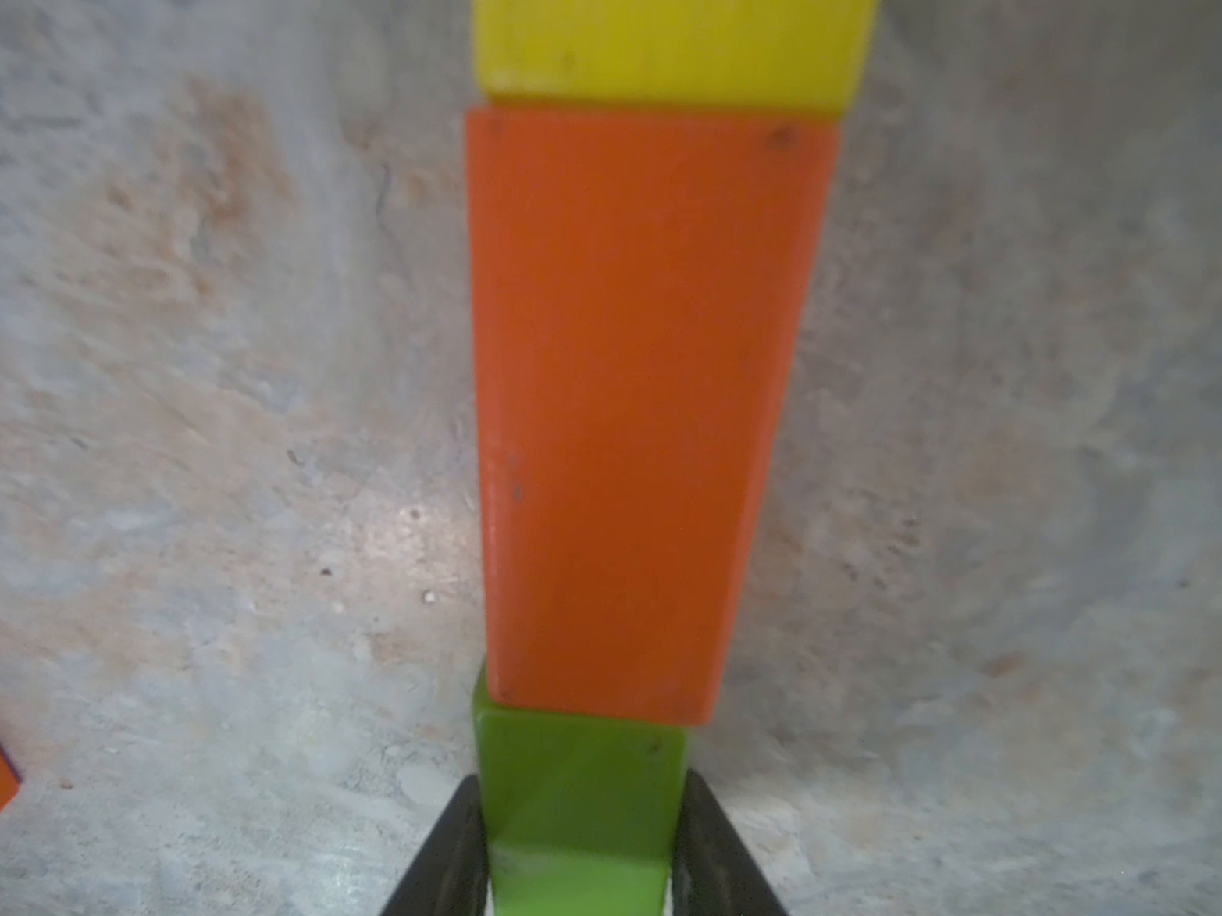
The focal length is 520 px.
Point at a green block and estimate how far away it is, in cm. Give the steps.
Pixel: (583, 778)
Opposite edges: (482, 804), (680, 804)
Span in pixels = 680 − 482 = 198 px
True span ≈ 2.9 cm
Distance from the camera = focal length × true span ÷ span in pixels = 520 × 2.9 ÷ 198 = 7.6 cm
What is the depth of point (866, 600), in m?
0.077
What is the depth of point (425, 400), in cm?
6.9
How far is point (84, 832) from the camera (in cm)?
12.2
